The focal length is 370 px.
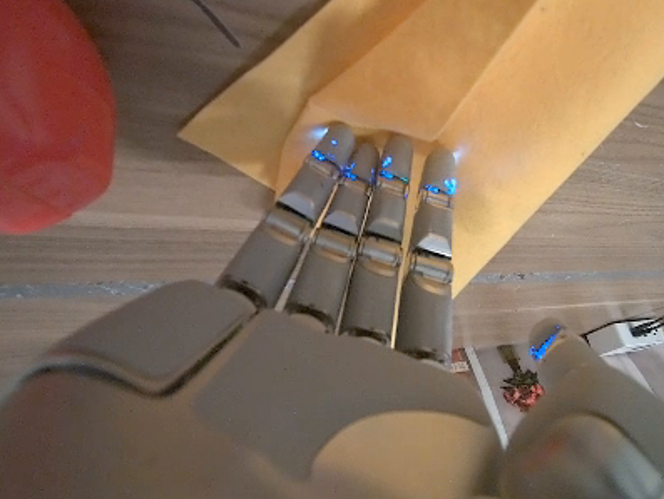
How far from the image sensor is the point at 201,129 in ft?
0.500

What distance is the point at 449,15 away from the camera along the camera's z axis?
0.115 meters

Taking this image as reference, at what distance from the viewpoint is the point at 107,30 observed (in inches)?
4.77

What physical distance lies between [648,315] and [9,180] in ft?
2.458

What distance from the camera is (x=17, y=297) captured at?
24.6cm

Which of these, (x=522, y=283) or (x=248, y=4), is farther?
(x=522, y=283)

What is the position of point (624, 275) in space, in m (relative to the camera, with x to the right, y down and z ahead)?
(0.317, 0.026, 0.361)

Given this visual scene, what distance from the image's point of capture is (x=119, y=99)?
141mm

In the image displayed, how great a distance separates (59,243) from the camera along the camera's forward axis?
208mm

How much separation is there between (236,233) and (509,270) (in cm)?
22.7

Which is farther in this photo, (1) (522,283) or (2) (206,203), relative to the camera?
(1) (522,283)

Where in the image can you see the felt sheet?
(562, 52)

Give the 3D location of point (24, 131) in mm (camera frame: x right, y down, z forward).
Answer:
(-70, -25, 97)

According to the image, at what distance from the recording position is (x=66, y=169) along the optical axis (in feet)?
0.336

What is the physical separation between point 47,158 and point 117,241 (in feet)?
0.394

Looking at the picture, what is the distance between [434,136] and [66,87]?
11.3 cm

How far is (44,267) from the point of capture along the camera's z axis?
0.734 ft

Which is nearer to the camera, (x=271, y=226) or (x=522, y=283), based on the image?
(x=271, y=226)
